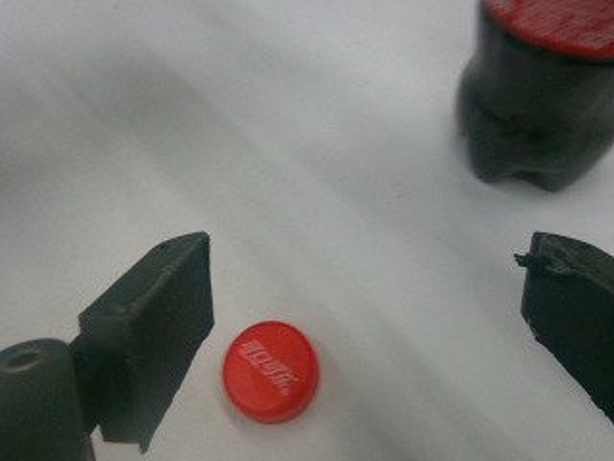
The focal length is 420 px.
<question>In the camera image, which one lacks the other on its left side: the cap at (271, 371) or the bottle at (545, 106)?
[A] the bottle [B] the cap</question>
<answer>[B]</answer>
<question>If the cap at (271, 371) and the bottle at (545, 106) swapped places, which one would move leftward in the picture, the bottle at (545, 106) or the cap at (271, 371)?
[A] the bottle [B] the cap</question>
<answer>[A]</answer>
